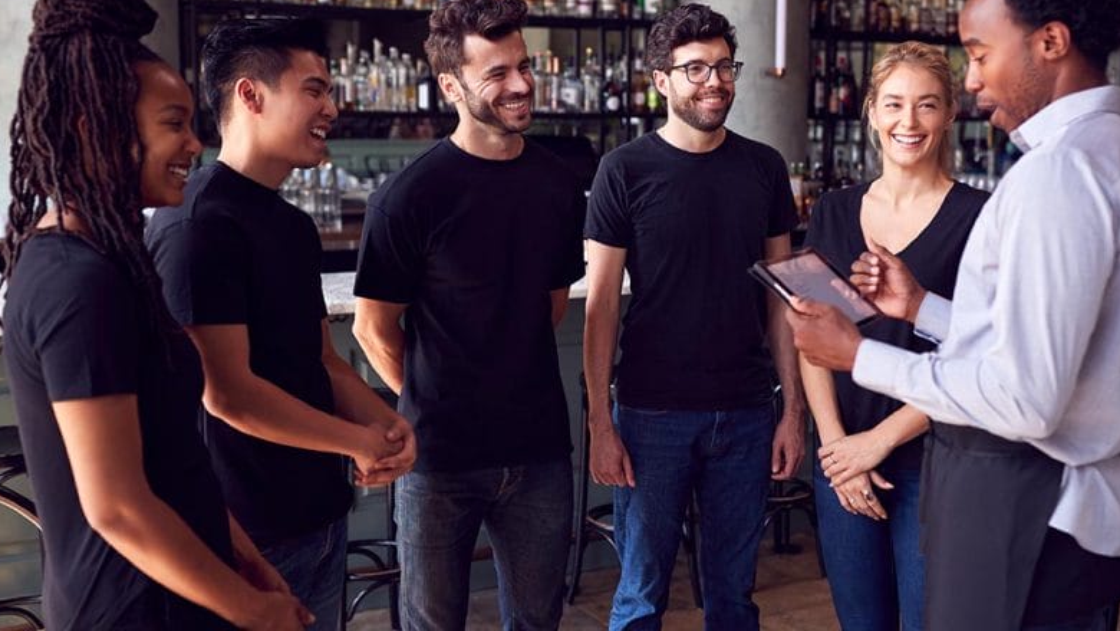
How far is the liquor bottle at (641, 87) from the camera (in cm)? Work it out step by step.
Opposite edges: (640, 54), (644, 112)
Real size ≈ 33.7 cm
Size in pixels = √((644 - 640)² + (112 - 54)²) = 58 px
Focal length ≈ 1240 px
Depth = focal length · real size / size in pixels = 1240 · 33.7 / 58 = 720.5 cm
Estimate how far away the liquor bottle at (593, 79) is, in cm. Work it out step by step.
Opposite edges: (588, 47), (594, 112)
Real size ≈ 37.5 cm
Size in pixels = √((594 - 588)² + (112 - 47)²) = 65 px
Depth = focal length · real size / size in pixels = 1240 · 37.5 / 65 = 715.4 cm
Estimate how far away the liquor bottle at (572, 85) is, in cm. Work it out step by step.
Opposite edges: (573, 64), (569, 111)
Real size ≈ 26.6 cm
Size in pixels = √((573 - 569)² + (111 - 64)²) = 47 px
Depth = focal length · real size / size in pixels = 1240 · 26.6 / 47 = 701.8 cm
